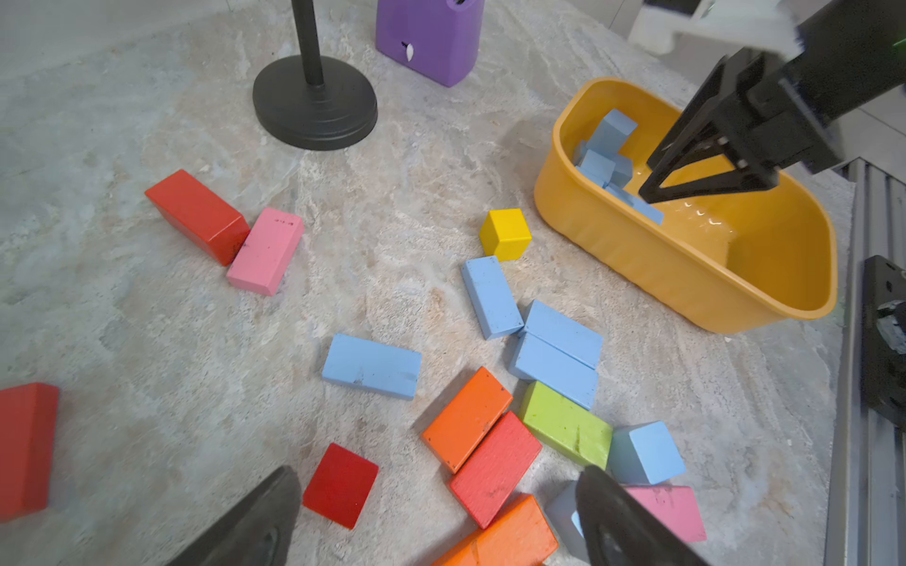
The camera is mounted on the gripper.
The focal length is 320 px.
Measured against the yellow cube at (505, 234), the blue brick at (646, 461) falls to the right in the image.
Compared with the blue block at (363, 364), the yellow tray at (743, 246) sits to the right in the photo.
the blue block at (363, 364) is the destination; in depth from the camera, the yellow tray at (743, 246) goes closer
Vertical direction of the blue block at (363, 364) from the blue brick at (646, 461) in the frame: up
